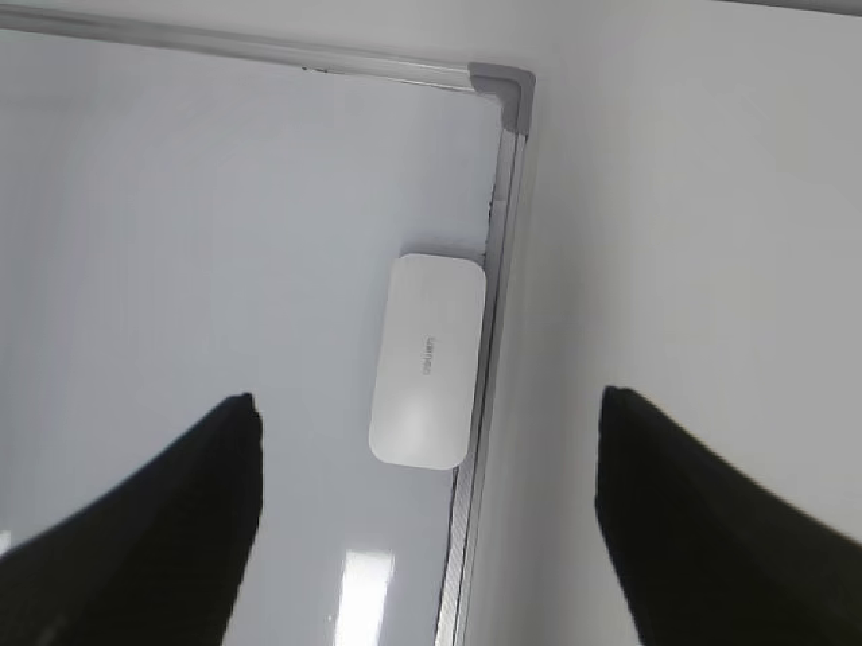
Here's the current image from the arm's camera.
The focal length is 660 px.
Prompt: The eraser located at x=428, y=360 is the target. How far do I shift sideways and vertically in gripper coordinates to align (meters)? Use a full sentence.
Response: It's 0.005 meters right and 0.135 meters down in the gripper's frame.

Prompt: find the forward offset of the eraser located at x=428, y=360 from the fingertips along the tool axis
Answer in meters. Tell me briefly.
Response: 0.264 meters ahead.

